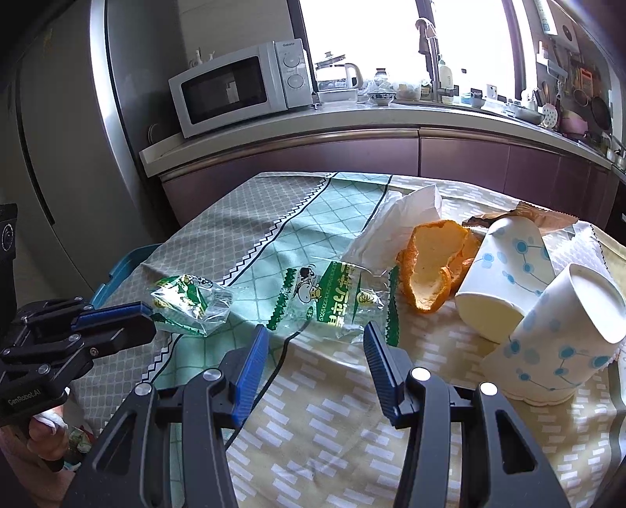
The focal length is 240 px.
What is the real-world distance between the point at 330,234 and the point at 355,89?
2.181 ft

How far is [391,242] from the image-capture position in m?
0.176

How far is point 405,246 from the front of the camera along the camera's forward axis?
17.6 centimetres

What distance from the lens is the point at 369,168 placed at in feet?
1.844

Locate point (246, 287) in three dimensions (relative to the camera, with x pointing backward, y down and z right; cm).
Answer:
(-19.8, 1.4, -5.8)

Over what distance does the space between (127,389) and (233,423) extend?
0.487 ft

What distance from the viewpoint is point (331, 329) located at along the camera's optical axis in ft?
0.487

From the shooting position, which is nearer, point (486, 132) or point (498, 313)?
point (498, 313)

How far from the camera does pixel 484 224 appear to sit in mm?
158

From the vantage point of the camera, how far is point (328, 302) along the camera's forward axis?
0.149 meters

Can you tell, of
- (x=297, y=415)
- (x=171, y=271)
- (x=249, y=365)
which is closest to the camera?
(x=249, y=365)

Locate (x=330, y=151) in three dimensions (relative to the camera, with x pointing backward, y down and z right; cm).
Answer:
(-53.3, -29.2, 4.0)

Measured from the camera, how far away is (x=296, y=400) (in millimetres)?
123

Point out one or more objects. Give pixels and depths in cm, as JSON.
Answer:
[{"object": "flat printed wrapper", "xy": [333, 299], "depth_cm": 15.0}, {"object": "tablecloth", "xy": [344, 406], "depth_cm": 11.6}]

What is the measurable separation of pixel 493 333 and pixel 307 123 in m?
0.547

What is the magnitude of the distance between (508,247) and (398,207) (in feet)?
0.294

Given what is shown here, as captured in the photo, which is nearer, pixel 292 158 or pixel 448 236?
pixel 448 236

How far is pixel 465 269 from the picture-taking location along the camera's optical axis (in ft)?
0.493
